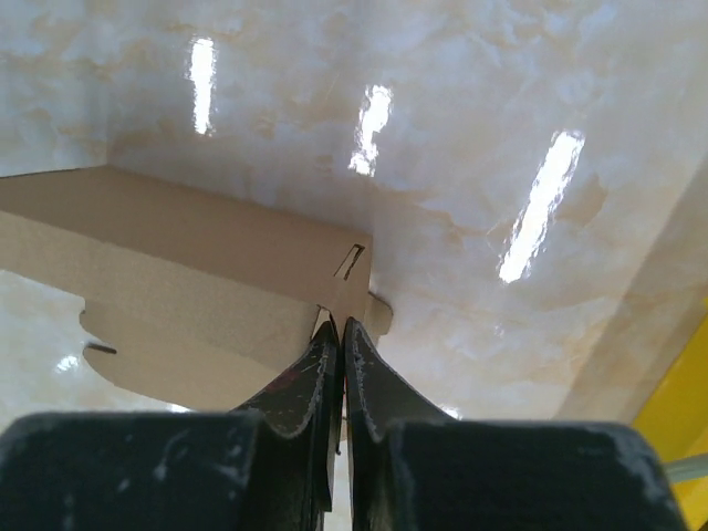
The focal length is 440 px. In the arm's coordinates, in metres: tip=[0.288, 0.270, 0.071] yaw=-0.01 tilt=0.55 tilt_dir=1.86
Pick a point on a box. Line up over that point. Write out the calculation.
Box: at (205, 288)
Where the gripper would land: (360, 285)
Error right in the image ≈ -0.036 m
Error up in the image ≈ 0.022 m
Image right, in the arm's axes = (cos(yaw), sin(yaw)) = (cos(-0.01), sin(-0.01)) = (1.000, -0.010)
Image up, in the arm's axes = (-sin(yaw), cos(yaw)) = (0.010, 1.000)
Move = error right × image right + error up × image up = -0.036 × (1.000, -0.010) + 0.022 × (0.010, 1.000) = (-0.036, 0.022) m
Goal = tip + move = (0.288, 0.270) + (-0.036, 0.022) = (0.252, 0.292) m
Length of the move = √((-0.036)² + 0.022²) = 0.042 m
Lined up before the move (within 0.02 m)? 0.042 ≥ 0.02, so no
